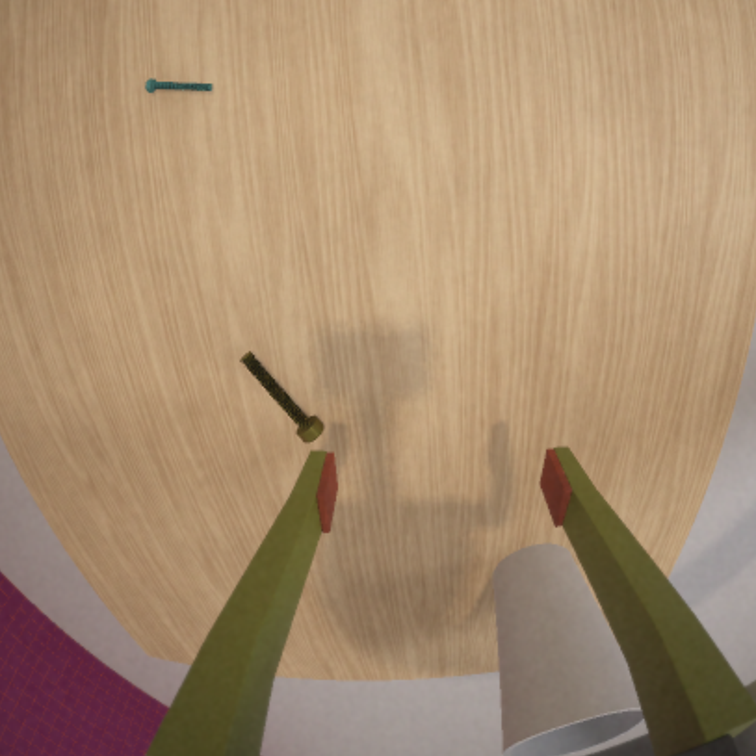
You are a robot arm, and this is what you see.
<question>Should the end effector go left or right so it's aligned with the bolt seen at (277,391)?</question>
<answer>Looks like left.</answer>
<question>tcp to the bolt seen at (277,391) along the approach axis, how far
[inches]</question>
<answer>2.0 in.</answer>
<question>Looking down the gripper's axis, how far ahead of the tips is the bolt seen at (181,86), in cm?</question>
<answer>The bolt seen at (181,86) is 5.2 cm ahead.</answer>
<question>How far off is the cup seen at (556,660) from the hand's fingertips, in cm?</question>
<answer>Something like 11.7 cm.</answer>
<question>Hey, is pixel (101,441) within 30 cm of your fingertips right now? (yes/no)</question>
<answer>yes</answer>
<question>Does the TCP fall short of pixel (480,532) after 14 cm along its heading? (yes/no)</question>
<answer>no</answer>
